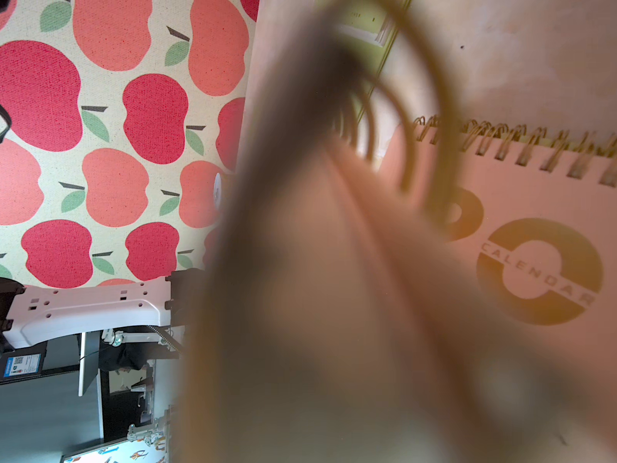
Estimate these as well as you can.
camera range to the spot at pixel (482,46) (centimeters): 16.3
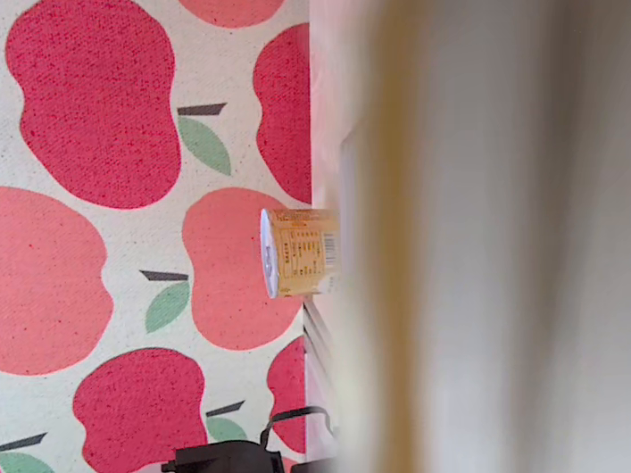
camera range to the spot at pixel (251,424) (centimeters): 84.1
